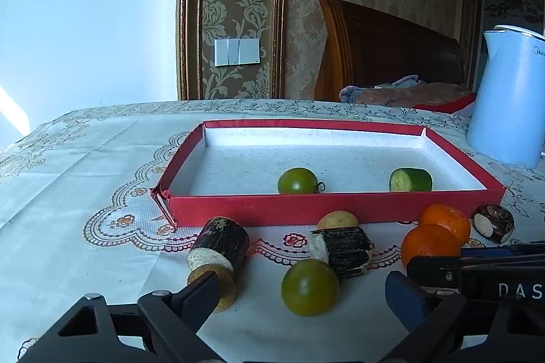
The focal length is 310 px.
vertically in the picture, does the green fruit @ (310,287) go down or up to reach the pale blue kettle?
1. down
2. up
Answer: 2. up
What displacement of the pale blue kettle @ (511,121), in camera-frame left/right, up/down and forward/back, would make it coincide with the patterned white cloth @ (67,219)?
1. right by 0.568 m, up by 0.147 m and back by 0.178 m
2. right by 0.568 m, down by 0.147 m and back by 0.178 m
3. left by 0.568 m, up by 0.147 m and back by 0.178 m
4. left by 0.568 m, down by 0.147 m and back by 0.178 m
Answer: 4. left by 0.568 m, down by 0.147 m and back by 0.178 m
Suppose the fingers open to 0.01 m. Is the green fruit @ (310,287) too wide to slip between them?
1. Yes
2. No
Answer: 1. Yes
